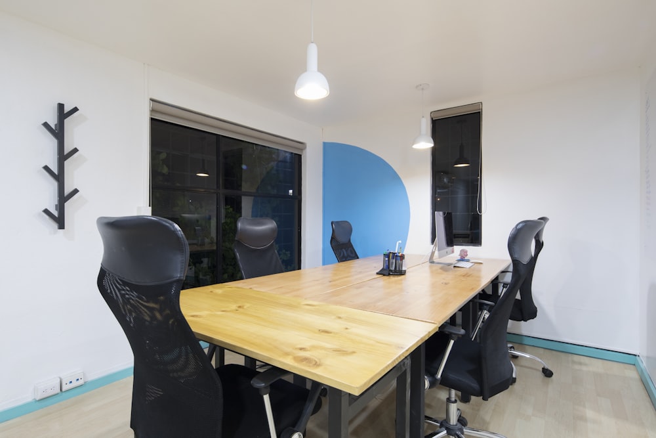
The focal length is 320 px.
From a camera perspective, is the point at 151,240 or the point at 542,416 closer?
the point at 151,240

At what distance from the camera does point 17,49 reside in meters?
2.14

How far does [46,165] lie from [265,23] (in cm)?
186

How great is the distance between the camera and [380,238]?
14.4 ft

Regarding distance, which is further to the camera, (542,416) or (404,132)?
(404,132)

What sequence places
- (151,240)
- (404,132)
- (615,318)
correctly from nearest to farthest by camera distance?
(151,240)
(615,318)
(404,132)

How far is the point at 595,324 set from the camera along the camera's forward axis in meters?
3.01

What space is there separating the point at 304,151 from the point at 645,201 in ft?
12.1

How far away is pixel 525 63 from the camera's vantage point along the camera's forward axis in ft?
9.18

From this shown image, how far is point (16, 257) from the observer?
7.04 ft

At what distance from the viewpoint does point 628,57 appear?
8.87 feet

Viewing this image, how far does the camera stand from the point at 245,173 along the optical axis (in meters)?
3.95

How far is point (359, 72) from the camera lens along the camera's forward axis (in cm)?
297

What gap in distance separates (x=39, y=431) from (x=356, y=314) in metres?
2.15

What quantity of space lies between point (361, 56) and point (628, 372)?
11.5 ft

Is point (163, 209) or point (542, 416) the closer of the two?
point (542, 416)

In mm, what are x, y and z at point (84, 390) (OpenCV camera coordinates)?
(-1853, 1302, 2412)

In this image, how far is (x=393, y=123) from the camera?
425 centimetres

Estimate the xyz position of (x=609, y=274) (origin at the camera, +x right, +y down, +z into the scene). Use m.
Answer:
(2.63, 0.51, 2.96)

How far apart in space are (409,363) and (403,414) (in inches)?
8.7

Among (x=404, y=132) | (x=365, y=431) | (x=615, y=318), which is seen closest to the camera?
(x=365, y=431)

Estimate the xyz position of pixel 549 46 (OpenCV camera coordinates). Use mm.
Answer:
(1765, -1370, 2529)

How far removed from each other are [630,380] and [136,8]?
14.9ft
